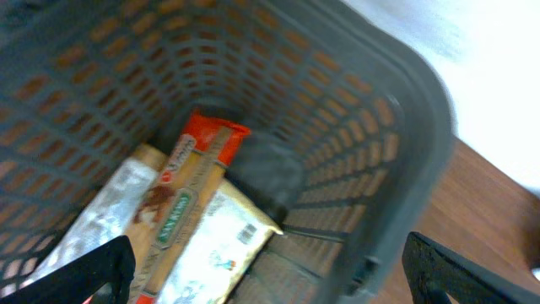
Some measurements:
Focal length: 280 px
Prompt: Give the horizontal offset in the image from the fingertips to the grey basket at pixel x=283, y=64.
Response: Right: 1.5 cm

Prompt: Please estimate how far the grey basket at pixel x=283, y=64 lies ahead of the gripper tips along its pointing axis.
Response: 25.8 cm

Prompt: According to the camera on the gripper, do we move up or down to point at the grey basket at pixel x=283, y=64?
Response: Up

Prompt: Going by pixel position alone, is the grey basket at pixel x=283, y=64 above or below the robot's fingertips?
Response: Above

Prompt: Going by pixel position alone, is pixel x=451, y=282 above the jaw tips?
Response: No

